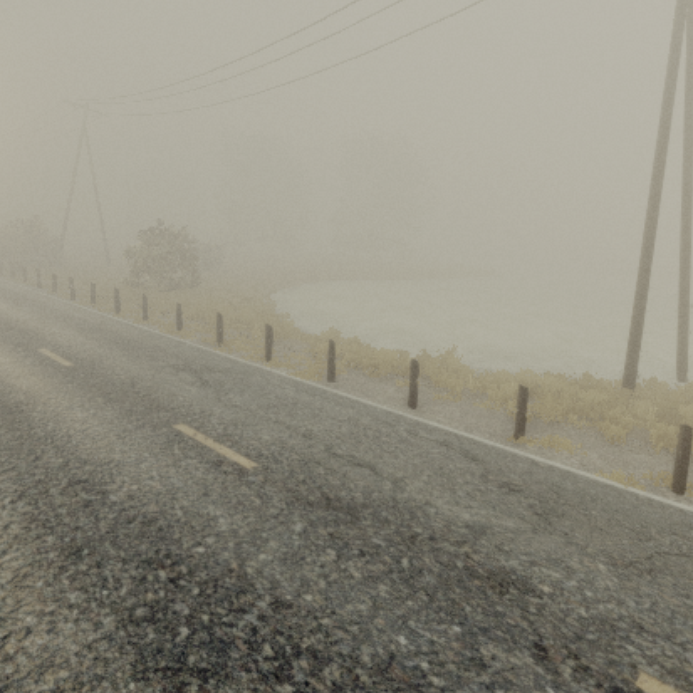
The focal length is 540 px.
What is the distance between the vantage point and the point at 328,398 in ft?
36.8

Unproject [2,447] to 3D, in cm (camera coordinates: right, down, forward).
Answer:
(-507, 147, 850)

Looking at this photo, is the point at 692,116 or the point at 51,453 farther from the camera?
the point at 692,116

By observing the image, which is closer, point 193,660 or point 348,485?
point 193,660

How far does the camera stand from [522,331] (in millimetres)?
23313

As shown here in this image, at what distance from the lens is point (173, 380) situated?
475 inches

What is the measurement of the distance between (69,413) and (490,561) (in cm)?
768

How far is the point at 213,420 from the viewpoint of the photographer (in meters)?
9.60

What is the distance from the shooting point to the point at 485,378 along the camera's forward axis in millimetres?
12483

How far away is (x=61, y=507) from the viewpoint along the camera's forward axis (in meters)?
6.76

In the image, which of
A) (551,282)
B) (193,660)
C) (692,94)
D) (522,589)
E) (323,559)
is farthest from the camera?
(551,282)

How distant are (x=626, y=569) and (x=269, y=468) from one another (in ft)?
15.1

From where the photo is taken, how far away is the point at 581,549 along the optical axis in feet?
19.1

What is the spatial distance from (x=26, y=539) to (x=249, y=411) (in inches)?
172

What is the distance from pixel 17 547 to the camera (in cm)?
600

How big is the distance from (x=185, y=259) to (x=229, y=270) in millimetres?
14859

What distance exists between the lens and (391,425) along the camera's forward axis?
31.8ft

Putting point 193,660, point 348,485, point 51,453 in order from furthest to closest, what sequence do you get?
1. point 51,453
2. point 348,485
3. point 193,660

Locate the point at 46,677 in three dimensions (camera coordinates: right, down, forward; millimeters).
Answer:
(-2238, 2479, 4373)
